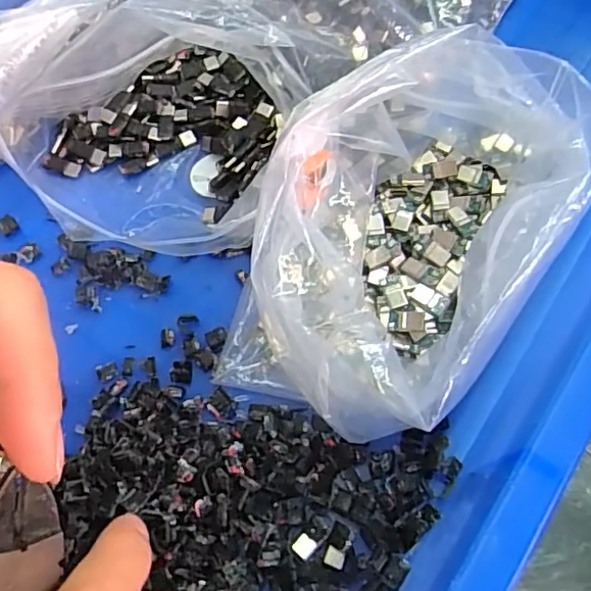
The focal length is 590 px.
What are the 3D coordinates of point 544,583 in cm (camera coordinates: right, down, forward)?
(9.0, 10.4, 21.7)

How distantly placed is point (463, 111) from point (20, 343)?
0.709 ft

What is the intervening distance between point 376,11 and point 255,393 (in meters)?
0.208

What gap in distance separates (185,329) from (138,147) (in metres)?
0.106

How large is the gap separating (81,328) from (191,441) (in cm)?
7.8

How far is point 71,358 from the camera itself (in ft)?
0.866

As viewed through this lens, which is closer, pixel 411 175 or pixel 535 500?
pixel 535 500

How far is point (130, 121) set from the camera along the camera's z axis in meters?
0.301

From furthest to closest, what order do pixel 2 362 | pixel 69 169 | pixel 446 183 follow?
pixel 69 169
pixel 446 183
pixel 2 362

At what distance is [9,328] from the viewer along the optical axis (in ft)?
0.416

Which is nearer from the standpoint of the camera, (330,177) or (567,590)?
(567,590)

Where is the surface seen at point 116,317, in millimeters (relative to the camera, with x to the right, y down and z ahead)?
(-83, 10, 271)

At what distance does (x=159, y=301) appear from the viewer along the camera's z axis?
0.275 m

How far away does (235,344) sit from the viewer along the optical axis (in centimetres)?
25.6

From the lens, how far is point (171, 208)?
0.291 meters

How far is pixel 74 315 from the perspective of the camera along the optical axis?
0.892 ft

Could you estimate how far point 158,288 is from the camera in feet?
0.903

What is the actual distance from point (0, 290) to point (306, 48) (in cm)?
23.1

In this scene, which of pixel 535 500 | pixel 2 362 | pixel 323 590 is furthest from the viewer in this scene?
pixel 323 590

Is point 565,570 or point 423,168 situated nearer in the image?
point 565,570

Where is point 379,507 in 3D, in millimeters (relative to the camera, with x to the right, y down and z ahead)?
(32, 81, 229)

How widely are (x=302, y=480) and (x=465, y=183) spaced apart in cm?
15.0

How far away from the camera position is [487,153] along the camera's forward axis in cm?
27.7
